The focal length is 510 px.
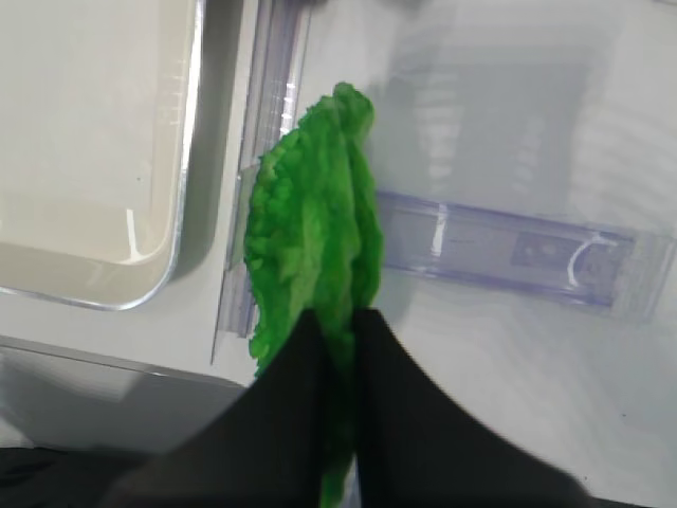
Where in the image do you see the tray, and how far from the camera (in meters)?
(85,159), 0.220 meters

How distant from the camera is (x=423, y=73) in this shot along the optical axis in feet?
0.680

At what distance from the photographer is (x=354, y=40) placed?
0.205 meters

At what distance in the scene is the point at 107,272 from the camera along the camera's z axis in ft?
0.741

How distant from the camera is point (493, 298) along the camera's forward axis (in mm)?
232

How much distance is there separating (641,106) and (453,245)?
0.091m

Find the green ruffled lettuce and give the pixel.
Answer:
(311,239)

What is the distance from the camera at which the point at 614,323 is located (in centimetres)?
23.3

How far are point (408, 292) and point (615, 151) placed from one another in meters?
0.103

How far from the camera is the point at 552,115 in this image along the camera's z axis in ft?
0.687

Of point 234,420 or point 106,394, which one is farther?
point 106,394

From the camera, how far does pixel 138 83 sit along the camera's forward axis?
0.210m

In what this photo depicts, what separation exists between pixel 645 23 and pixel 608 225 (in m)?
0.080

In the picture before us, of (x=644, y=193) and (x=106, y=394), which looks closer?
(x=644, y=193)

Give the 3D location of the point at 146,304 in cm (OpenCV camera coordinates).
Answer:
(-9.0, 3.0, 23.8)

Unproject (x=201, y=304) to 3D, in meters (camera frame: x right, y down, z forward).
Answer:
(-0.064, 0.031, 0.238)

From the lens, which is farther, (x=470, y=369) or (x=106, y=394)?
(x=106, y=394)

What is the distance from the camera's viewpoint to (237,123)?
215 mm

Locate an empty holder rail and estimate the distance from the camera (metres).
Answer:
(508, 243), 0.225 metres
